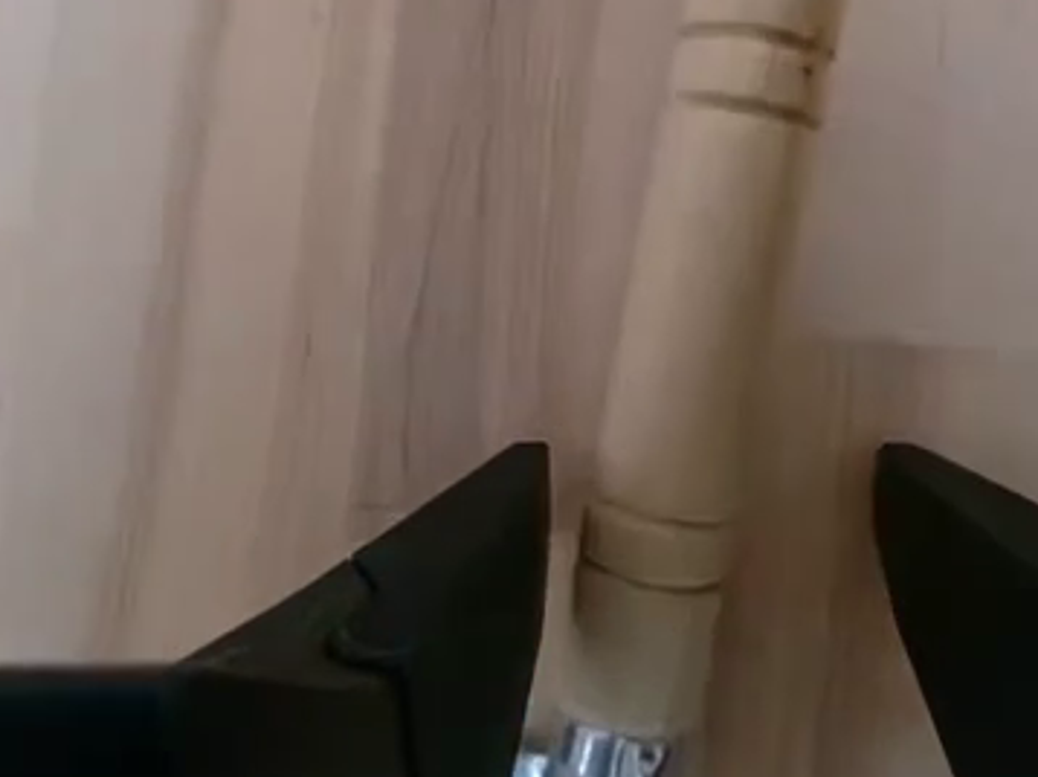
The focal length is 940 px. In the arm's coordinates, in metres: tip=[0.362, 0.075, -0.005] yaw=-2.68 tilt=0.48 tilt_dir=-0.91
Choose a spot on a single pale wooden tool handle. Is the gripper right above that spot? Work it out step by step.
Single pale wooden tool handle: pixel (708, 297)
Where the gripper would land: (720, 493)
Gap right in the image ≈ -0.001 m
Gap up in the image ≈ 0.021 m
Image right, in the arm's axes = (cos(yaw), sin(yaw)) = (cos(-2.68), sin(-2.68)) = (-0.895, -0.445)
Image up, in the arm's axes = (-sin(yaw), cos(yaw)) = (0.445, -0.895)
Move = gap right × image right + gap up × image up = -0.001 × (-0.895, -0.445) + 0.021 × (0.445, -0.895) = (0.010, -0.018) m
Target = tip + move = (0.362, 0.075) + (0.010, -0.018) = (0.372, 0.057) m
Length of the move = √(0.010² + (-0.018)²) = 0.021 m
Lined up (within 0.02 m)? 0.021 ≥ 0.02, so no
